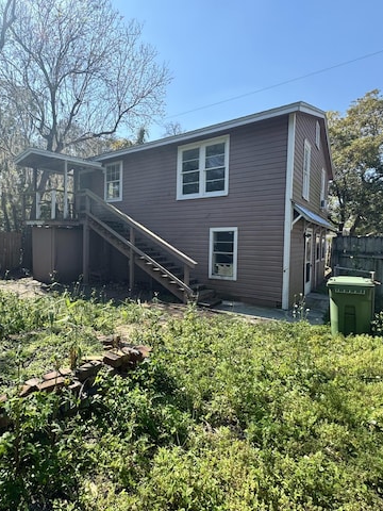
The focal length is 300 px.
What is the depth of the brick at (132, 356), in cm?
356.1
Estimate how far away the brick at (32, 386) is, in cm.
259.3
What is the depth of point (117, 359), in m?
3.34
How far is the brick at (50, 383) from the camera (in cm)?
270.3
